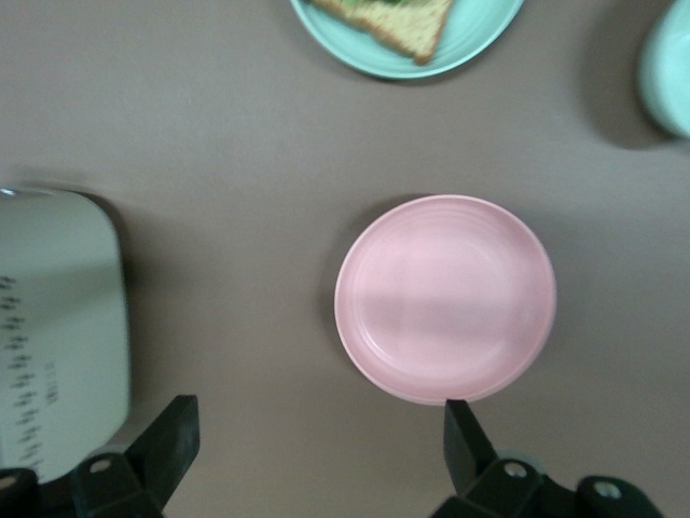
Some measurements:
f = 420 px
What is the depth value of pixel x=175, y=22? [centimetres] A rough figure will do. Say it as you would aloud. Answer: Thirty-five centimetres
Tell me the distance from the viewpoint to pixel x=389, y=100. [centimetres] A rough figure will do. Say it as you would aloud. Answer: Thirty-six centimetres
How much distance separates the camera from pixel x=271, y=264? [centimetres] A rough figure will do. Say it as you would aloud. Answer: Forty centimetres
Pixel x=356, y=140 — depth? [centimetres] A rough figure will do. Say it as you would aloud. Answer: Thirty-seven centimetres
How far into the scene is pixel x=77, y=189, counting from the camera? [centimetres] A rough figure will do. Say it as you would aloud. Answer: Thirty-eight centimetres
Depth to pixel x=184, y=182, please. [centimetres] A rough figure will do. Say it as you would aloud. Answer: Thirty-eight centimetres
Tell me the distance from the camera to pixel x=542, y=467. [centimetres] A rough figure will do. Say it as you would aloud. Answer: Forty-four centimetres
Distance from pixel x=184, y=182 to pixel x=542, y=467? [centimetres] A rough figure will do. Say it as you would aloud. Answer: Forty-six centimetres
